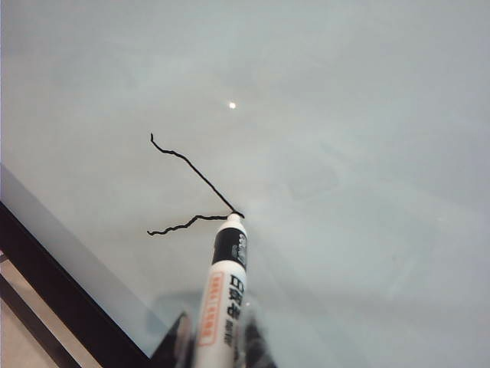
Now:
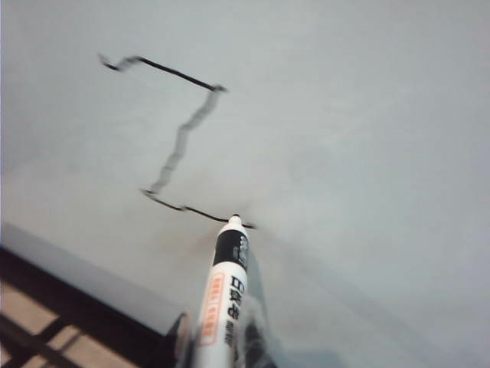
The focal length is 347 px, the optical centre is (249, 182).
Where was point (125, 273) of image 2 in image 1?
[98, 264]
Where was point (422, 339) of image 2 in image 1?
out of view
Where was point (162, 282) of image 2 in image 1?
[130, 288]
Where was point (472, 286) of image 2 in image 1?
out of view
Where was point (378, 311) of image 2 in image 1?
out of view
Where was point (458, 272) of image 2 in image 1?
out of view
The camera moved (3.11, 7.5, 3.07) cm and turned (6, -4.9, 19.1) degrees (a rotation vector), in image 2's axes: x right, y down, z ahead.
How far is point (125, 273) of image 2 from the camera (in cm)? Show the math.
In image 1: (98, 264)
Lens distortion: small
With the camera's turn undone = (98, 264) rotated by (-6, 4.9, -19.1) degrees = (168, 341)
Disparity in y = 341 − 273 = 68 px
Pixels from centre = 341 − 182 = 159 px
Depth = (focal length × move down − pixels from centre × move ahead) / disparity = (347 × 7.5 − 159 × 3.07) / 68 = (2602.5 − 488.13) / 68 = 2114.37 / 68 = 31.1 cm
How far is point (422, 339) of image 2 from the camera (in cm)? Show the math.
In image 1: out of view, so can't triangulate
Depth ≈ 17.0 cm
